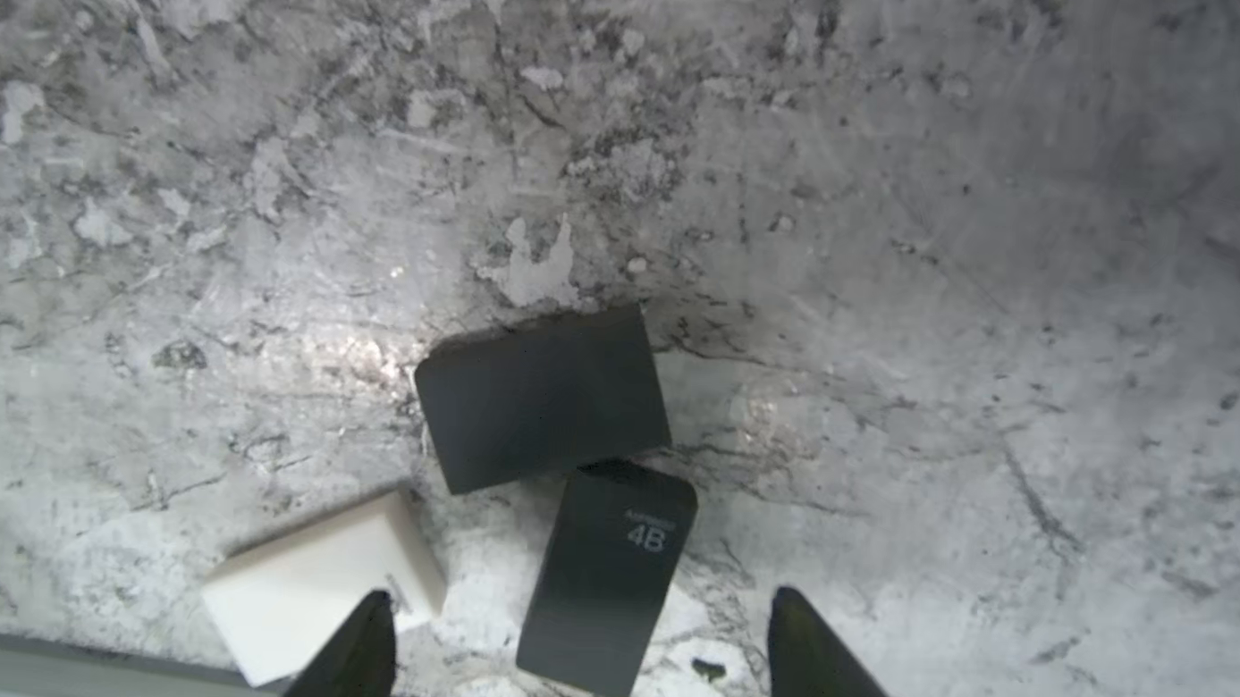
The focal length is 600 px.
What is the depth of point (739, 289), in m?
0.116
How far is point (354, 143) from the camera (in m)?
0.113
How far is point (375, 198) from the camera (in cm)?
11.5
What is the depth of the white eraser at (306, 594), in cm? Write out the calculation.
Real size: about 4.7 cm
Edges: (216, 629), (431, 546)
Size in the image = sqrt((431 - 216)^2 + (629 - 546)^2) = 230 px
Depth = focal length * real size / size in the image = 600 * 4.7 / 230 = 12.3 cm
